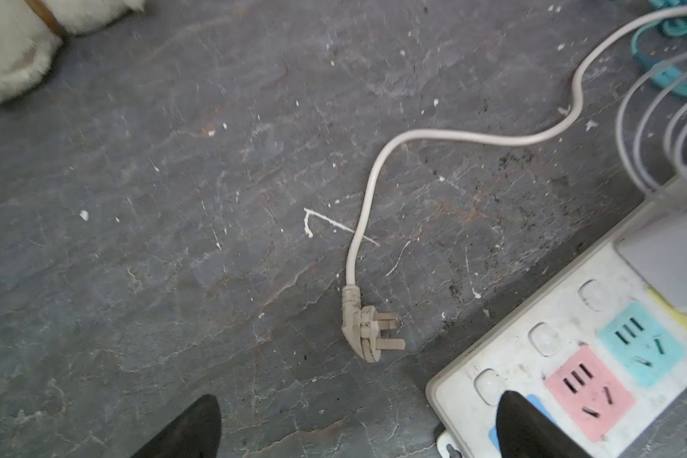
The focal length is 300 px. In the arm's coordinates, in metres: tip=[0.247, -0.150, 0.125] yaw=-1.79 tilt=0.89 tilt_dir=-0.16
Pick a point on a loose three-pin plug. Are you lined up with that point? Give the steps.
Loose three-pin plug: at (366, 331)
Where the gripper would land if lowered vertically: (369, 401)
Offset right in the image ≈ 0.001 m
Offset up in the image ≈ 0.037 m
Image right, in the arm's axes = (cos(yaw), sin(yaw)) = (cos(-1.79), sin(-1.79)) = (-0.217, -0.976)
Image up, in the arm's axes = (-sin(yaw), cos(yaw)) = (0.976, -0.217)
Move = offset right * image right + offset up * image up = 0.001 * (-0.217, -0.976) + 0.037 * (0.976, -0.217) = (0.036, -0.009) m
Goal = tip + move = (0.247, -0.150) + (0.036, -0.009) = (0.283, -0.159) m
Distance to move = sqrt(0.036^2 + (-0.009)^2) = 0.037 m
Lined up (within 0.02 m)? 0.037 >= 0.02, so no
